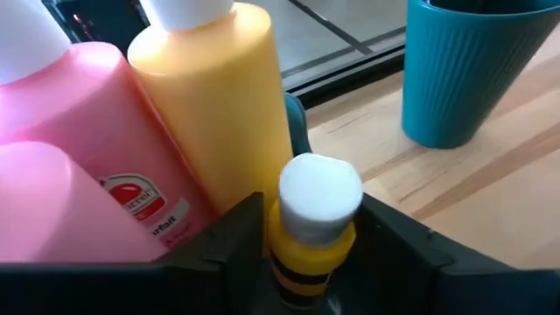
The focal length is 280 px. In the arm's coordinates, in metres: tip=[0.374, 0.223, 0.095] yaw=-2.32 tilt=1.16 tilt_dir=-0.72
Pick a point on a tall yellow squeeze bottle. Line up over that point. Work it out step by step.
Tall yellow squeeze bottle: at (222, 104)
Spot straight below the gripper: (308, 209)
Gap right in the picture ≈ -0.025 m
Gap up in the picture ≈ 0.008 m
Picture right, in the arm's axes = (cos(yaw), sin(yaw)) = (cos(-2.32), sin(-2.32)) = (-0.681, -0.732)
Picture up, in the arm's axes = (-sin(yaw), cos(yaw)) = (0.732, -0.681)
Move = gap right · picture right + gap up · picture up = -0.025 · (-0.681, -0.732) + 0.008 · (0.732, -0.681) = (0.023, 0.013) m
Target = tip + move = (0.374, 0.223) + (0.023, 0.013) = (0.397, 0.236) m
Length of the move = √(0.023² + 0.013²) = 0.026 m
Lined up before moving (within 0.02 m)? 0.026 ≥ 0.02, so no
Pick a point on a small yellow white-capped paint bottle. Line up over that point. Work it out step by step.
Small yellow white-capped paint bottle: at (312, 229)
Spot straight below the gripper: (308, 209)
Gap right in the picture ≈ 0.001 m
Gap up in the picture ≈ -0.021 m
Picture right, in the arm's axes = (cos(yaw), sin(yaw)) = (cos(-2.32), sin(-2.32)) = (-0.681, -0.732)
Picture up, in the arm's axes = (-sin(yaw), cos(yaw)) = (0.732, -0.681)
Move = gap right · picture right + gap up · picture up = 0.001 · (-0.681, -0.732) + (-0.021) · (0.732, -0.681) = (-0.016, 0.014) m
Target = tip + move = (0.374, 0.223) + (-0.016, 0.014) = (0.358, 0.237) m
Length of the move = √((-0.016)² + 0.014²) = 0.021 m
Lined up before moving (within 0.02 m)? 0.021 ≥ 0.02, so no
